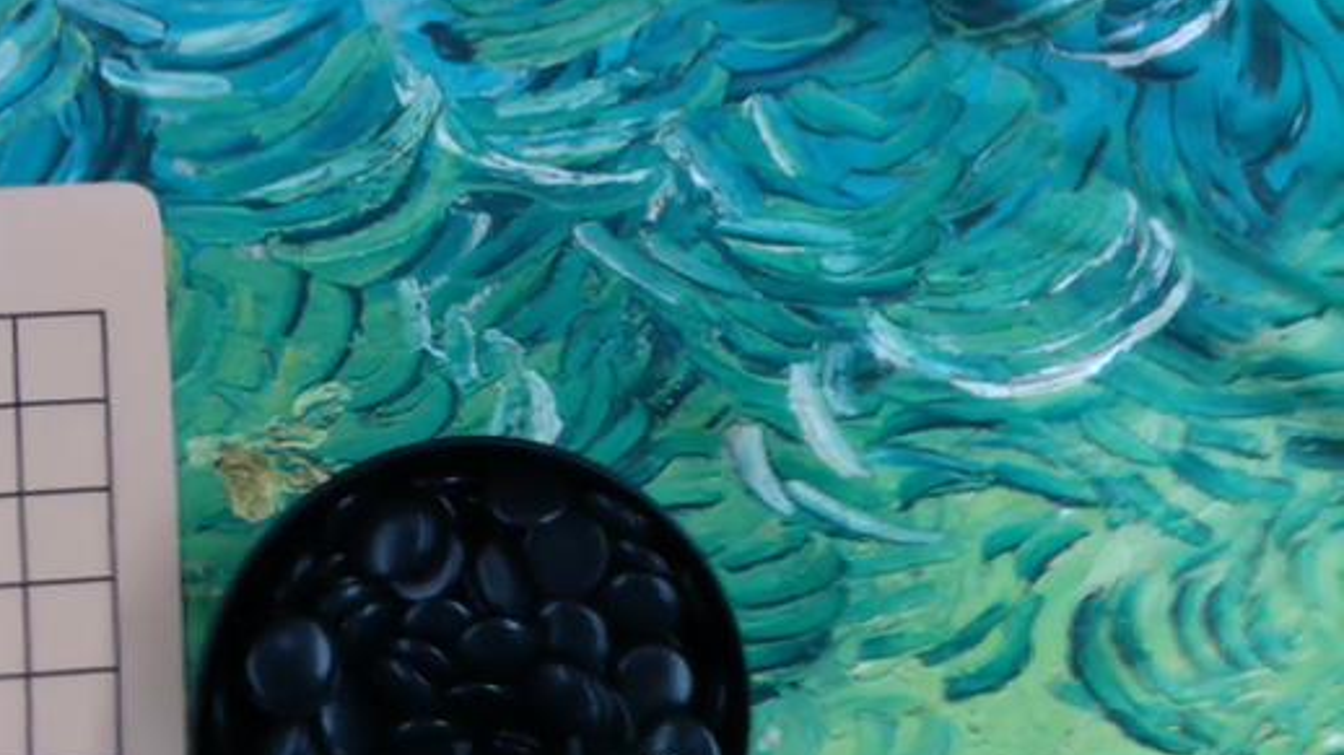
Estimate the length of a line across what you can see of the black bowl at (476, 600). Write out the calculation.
Physical span ≈ 12.4 cm
Opposite edges: (205, 651), (723, 594)
Span in the image = sqrt((723 - 205)^2 + (651 - 594)^2) = 521 px
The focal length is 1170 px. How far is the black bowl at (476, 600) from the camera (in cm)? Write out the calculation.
Distance = focal length * physical span / span in the image = 1170 * 12.4 / 521 = 27.8 cm
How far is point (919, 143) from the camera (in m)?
0.332
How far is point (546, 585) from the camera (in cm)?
28.5
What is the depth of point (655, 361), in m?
0.325
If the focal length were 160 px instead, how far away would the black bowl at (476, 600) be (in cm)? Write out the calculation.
Distance = focal length * physical span / span in the image = 160 * 12.4 / 521 = 3.8 cm
